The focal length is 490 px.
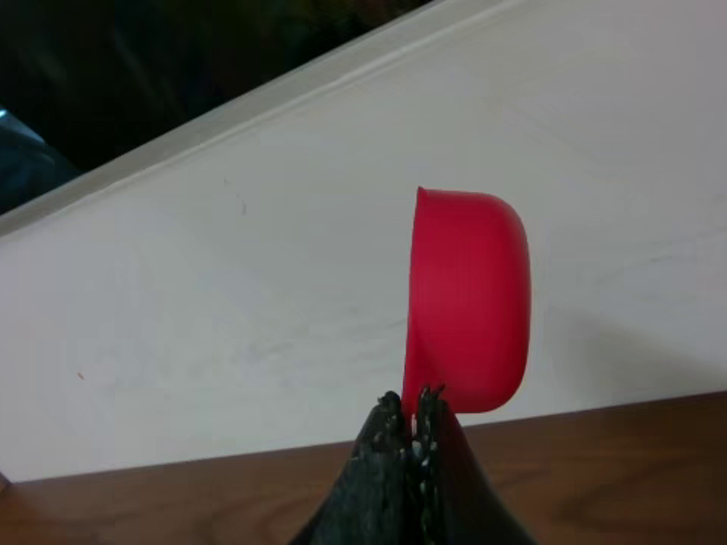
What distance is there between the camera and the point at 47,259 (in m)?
0.58

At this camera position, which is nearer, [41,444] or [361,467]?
[361,467]

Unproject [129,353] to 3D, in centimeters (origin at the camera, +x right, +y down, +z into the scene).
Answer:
(-27.9, 9.7, 61.1)

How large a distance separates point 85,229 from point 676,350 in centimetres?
58.5

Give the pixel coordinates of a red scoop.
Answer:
(468,295)

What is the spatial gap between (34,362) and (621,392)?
28.24 inches

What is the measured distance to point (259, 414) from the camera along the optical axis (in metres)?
0.59

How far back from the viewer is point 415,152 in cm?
38.6

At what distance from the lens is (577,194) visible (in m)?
0.36

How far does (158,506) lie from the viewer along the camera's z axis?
2.107 feet

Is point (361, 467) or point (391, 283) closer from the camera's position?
point (361, 467)

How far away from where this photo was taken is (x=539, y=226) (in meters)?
0.38

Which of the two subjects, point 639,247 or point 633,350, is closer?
point 639,247

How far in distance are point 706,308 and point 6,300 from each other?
0.76 meters

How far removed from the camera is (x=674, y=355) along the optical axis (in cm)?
39.9

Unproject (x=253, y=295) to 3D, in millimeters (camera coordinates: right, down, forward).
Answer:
(-109, 24, 507)

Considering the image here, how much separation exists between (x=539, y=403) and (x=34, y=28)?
135.6cm

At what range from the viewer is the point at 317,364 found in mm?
525
